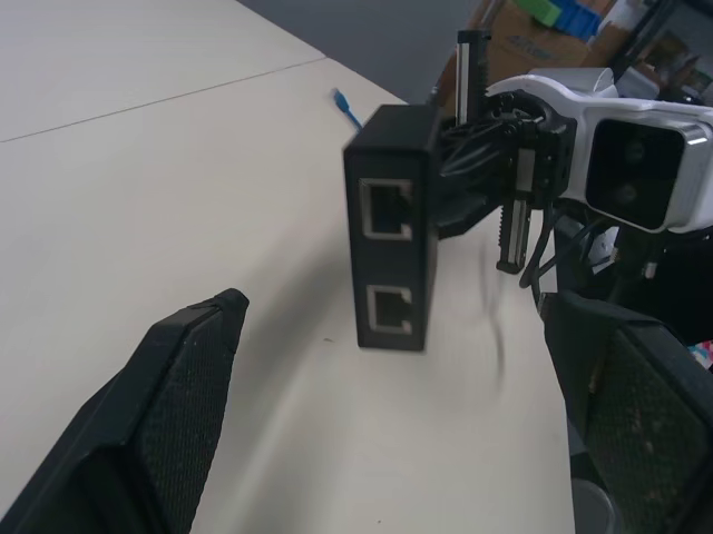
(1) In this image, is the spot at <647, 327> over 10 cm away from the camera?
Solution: nope
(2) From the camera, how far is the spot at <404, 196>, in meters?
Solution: about 0.101 m
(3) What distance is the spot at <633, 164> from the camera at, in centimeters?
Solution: about 15.9 cm
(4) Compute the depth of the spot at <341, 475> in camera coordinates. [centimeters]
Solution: about 18.4 cm
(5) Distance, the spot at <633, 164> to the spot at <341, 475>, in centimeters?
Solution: about 16.7 cm
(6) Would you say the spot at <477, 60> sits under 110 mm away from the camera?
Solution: nope
